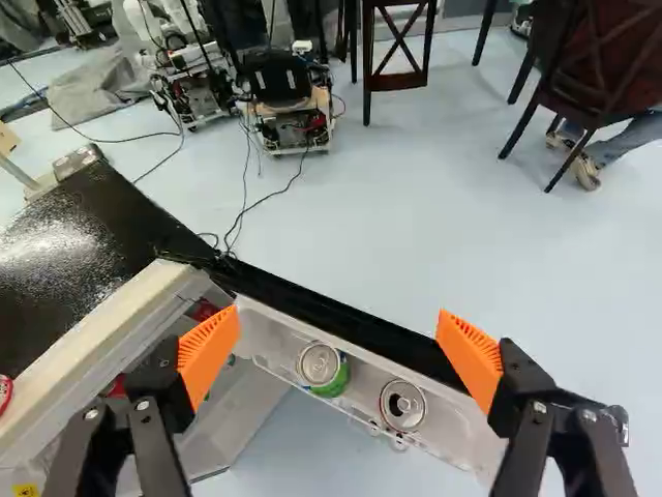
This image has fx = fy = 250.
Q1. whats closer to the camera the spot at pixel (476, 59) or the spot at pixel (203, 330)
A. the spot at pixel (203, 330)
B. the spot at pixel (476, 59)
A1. A

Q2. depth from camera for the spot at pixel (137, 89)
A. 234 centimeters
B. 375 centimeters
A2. A

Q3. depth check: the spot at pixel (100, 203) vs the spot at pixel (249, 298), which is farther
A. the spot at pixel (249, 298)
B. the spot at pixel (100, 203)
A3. B

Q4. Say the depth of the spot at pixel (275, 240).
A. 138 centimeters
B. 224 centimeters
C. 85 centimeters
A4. A

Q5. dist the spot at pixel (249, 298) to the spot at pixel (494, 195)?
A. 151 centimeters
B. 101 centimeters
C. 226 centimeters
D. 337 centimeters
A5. A

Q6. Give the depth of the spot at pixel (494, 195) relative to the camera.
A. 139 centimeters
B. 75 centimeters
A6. A

